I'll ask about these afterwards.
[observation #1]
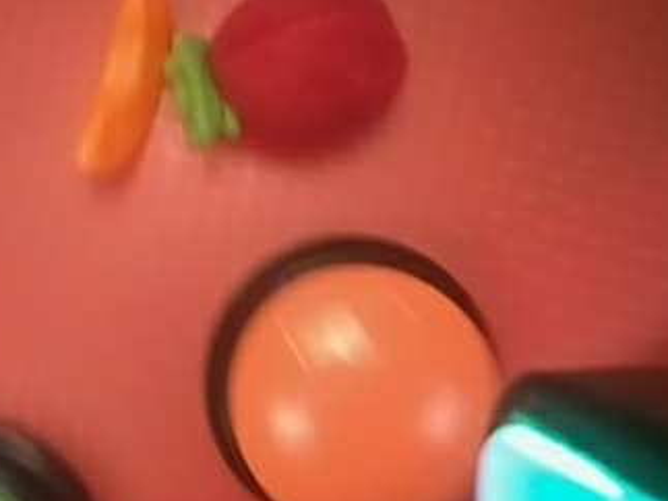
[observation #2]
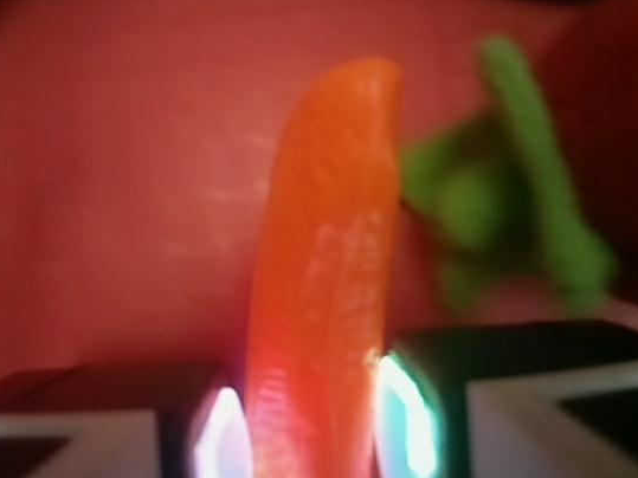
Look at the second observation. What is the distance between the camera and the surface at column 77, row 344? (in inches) 2.6 inches.
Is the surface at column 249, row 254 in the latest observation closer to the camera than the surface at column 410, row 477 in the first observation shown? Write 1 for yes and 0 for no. 1
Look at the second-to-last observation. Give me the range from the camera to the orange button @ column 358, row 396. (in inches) 7.4 inches.
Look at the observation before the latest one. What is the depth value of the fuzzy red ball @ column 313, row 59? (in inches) 7.8 inches.
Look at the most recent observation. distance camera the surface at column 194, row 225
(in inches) 2.7 inches.
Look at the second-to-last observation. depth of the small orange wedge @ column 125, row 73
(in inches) 8.1 inches.
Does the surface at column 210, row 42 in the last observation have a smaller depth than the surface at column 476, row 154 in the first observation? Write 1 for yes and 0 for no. 1
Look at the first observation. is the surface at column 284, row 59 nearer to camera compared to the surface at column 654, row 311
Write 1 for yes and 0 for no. 1
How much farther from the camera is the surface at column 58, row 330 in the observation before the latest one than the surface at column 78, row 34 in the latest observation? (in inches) 6.0 inches.
